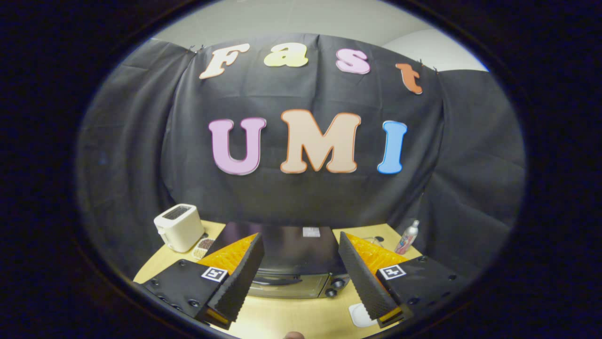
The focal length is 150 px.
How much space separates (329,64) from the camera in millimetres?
595

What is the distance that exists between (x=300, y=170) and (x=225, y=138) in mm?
409

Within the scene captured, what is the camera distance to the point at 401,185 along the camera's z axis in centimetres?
76.1

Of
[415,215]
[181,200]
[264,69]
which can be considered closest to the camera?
[264,69]

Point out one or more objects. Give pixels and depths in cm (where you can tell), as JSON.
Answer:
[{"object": "wooden worktop", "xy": [291, 317]}, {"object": "pale plain wall", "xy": [301, 21]}, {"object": "black cloth wall", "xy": [301, 188], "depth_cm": 72.5}, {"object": "small speckled dish", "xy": [203, 247], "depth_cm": 45.0}, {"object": "upright spray bottle", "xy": [407, 237], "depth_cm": 47.2}]

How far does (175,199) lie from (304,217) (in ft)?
2.67

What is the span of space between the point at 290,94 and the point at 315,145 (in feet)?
1.00

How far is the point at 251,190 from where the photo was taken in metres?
0.72

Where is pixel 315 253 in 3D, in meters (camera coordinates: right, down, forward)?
(0.026, 0.212, 0.322)

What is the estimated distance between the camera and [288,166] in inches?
27.22

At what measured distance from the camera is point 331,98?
25.08 inches

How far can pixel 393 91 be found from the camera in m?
0.64

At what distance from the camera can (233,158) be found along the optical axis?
0.68 metres

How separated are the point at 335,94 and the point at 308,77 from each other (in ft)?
0.56

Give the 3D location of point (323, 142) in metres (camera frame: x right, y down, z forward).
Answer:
(0.083, -0.168, 0.671)

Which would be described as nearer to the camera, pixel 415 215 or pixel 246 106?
pixel 246 106

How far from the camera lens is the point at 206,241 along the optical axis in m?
0.50
